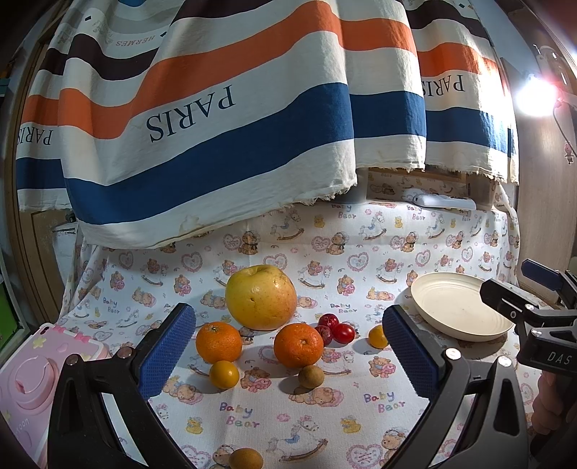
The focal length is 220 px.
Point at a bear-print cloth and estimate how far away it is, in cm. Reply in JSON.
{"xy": [351, 261], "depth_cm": 34.2}
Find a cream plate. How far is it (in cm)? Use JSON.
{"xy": [447, 298], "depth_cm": 28.7}
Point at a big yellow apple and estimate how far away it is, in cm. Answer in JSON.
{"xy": [261, 295], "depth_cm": 24.1}
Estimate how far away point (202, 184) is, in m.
0.245
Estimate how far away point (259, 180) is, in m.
0.243
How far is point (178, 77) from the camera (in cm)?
20.4
